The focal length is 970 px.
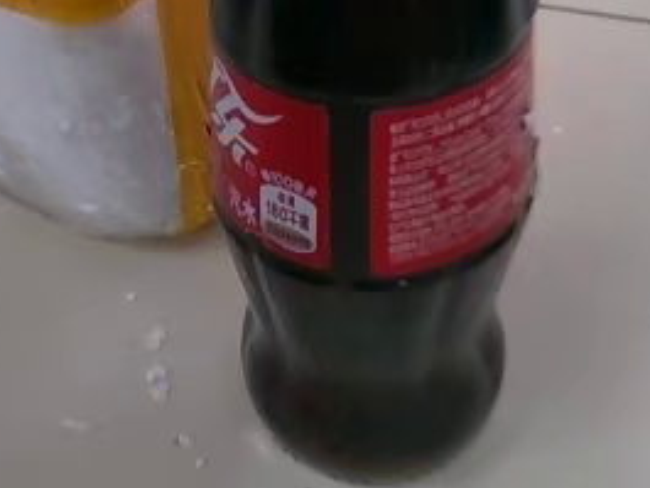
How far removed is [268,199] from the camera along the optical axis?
0.15 metres

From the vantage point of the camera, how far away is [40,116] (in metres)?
0.21

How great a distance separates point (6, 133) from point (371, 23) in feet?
0.43

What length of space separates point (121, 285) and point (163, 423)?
0.04m

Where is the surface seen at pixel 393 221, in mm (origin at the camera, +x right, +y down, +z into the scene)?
(10, -3, 148)

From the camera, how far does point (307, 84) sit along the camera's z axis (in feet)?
0.45

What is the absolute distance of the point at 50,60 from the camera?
0.20m

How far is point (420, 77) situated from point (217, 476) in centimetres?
12.5

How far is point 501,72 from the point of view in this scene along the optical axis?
0.14 metres

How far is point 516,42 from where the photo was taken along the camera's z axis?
0.463 feet

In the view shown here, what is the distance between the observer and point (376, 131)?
13.8 centimetres

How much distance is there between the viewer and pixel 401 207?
146mm

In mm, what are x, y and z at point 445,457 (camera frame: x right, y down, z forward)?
(25, 45, 209)

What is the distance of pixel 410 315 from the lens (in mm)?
164

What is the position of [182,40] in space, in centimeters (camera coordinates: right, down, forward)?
(-3.0, -4.3, 20.4)
